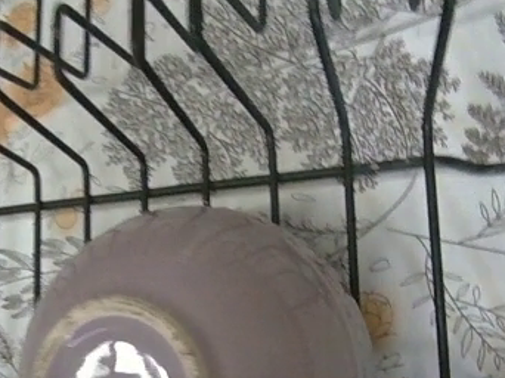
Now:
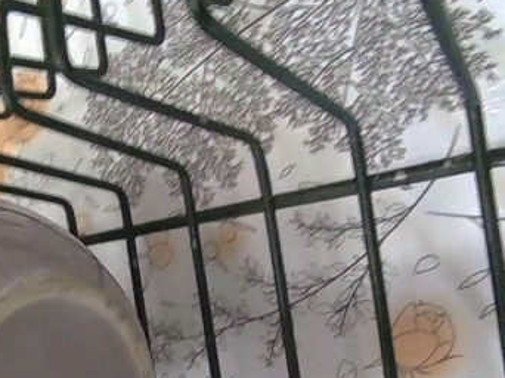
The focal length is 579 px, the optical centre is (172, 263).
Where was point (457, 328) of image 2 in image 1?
[394, 314]
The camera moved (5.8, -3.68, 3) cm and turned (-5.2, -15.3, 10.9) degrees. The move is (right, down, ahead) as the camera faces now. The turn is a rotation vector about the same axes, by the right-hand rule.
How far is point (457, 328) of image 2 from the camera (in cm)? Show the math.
Match in image 1: (394, 314)
Lens distortion: small
Corrected for the turn = (394, 314) rotated by (5.2, 15.3, -10.9) degrees = (598, 199)
Parallax in x = 598 − 457 = 141 px
Pixels from centre = 598 − 172 = 426 px
Depth = (focal length × move right − pixels from centre × move ahead) ÷ parallax = (579 × 5.8 − 426 × 3) ÷ 141 = (3358.2 − 1278) ÷ 141 = 2080.2 ÷ 141 = 14.8 cm
